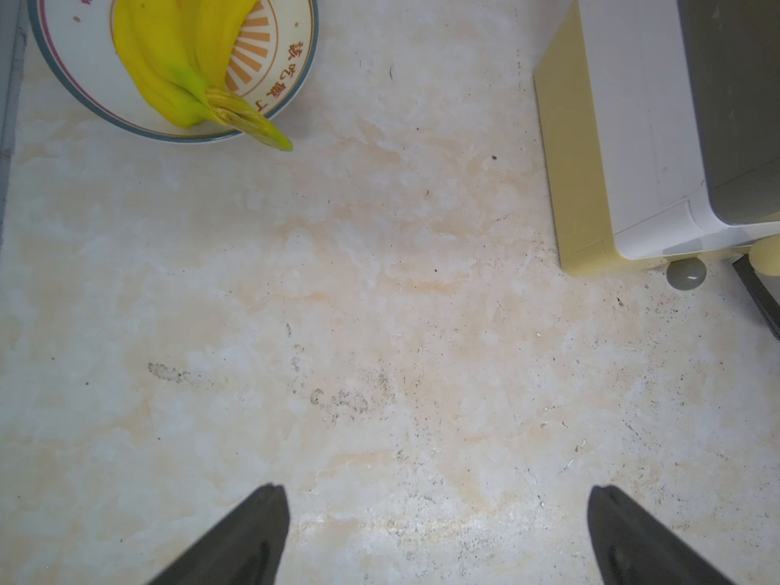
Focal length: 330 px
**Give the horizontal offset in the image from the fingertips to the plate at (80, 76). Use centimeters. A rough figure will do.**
left 26

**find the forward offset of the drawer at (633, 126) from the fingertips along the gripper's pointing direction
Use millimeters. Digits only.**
168

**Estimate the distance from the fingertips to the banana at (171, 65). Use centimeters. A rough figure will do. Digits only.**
29

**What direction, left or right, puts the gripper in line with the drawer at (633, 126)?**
right

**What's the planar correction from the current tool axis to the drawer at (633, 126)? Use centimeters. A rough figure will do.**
right 13, up 9

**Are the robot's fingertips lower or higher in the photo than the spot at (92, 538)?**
higher

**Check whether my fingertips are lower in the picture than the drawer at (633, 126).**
yes

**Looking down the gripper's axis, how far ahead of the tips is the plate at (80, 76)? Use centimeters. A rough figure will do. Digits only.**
23

